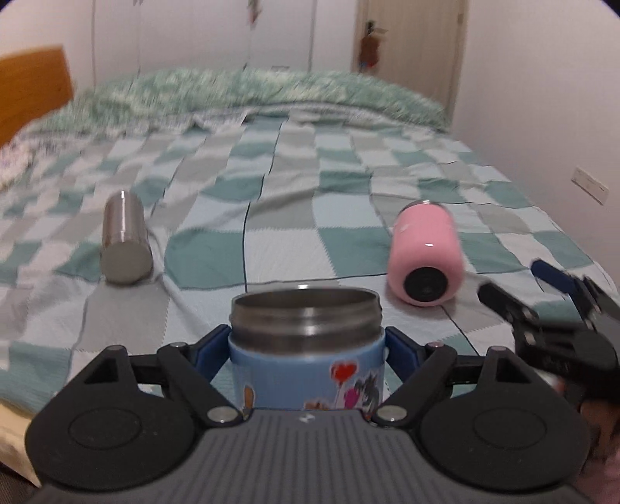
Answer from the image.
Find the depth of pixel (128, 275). about 286 mm
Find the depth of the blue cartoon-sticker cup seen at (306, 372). about 105 mm
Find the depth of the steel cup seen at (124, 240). about 270 mm
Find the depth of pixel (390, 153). about 703 mm
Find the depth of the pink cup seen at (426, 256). about 257 mm
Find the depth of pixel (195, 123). about 806 mm
